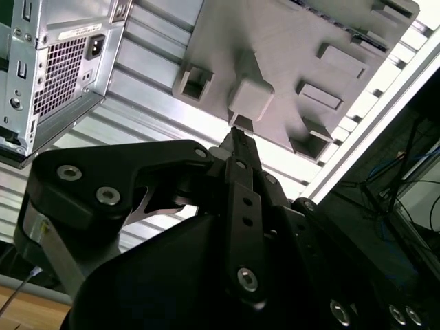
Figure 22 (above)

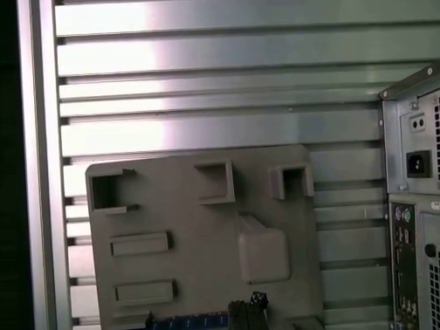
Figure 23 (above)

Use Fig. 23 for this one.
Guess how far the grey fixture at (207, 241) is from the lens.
~33.2 centimetres
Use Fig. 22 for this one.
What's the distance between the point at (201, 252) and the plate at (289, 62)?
~30.0 centimetres
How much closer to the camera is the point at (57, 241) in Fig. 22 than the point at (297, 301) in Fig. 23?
26.0 centimetres
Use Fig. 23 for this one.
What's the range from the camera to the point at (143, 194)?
~33.5 centimetres
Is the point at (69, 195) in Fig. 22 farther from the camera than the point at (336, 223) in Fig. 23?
no
